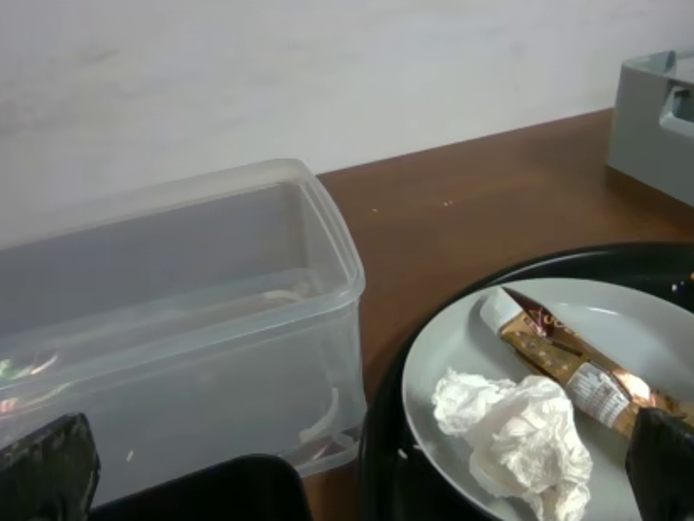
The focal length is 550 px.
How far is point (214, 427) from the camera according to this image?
0.263m

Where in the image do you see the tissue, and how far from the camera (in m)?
(517, 439), 0.245 m

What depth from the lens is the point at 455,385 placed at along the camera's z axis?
28.0cm

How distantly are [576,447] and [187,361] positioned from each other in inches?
7.00

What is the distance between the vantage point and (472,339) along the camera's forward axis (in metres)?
0.348

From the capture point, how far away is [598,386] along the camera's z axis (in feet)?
0.909

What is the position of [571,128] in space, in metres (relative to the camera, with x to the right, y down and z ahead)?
(0.277, -0.162, 0.657)

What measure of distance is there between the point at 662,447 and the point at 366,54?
0.566 m

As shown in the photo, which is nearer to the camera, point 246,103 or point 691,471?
point 691,471

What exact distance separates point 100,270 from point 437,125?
0.418 metres

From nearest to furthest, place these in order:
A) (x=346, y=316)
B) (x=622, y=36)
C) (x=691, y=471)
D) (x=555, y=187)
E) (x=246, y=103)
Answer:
(x=691, y=471) → (x=346, y=316) → (x=555, y=187) → (x=246, y=103) → (x=622, y=36)

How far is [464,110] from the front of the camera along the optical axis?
65.1 cm

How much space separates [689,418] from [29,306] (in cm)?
41.9

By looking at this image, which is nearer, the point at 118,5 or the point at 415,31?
the point at 118,5

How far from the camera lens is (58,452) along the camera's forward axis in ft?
0.284

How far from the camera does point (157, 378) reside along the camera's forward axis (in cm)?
23.8

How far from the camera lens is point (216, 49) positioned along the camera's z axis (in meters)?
0.548

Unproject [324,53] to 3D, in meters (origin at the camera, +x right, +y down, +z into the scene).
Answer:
(-0.024, -0.221, 0.577)
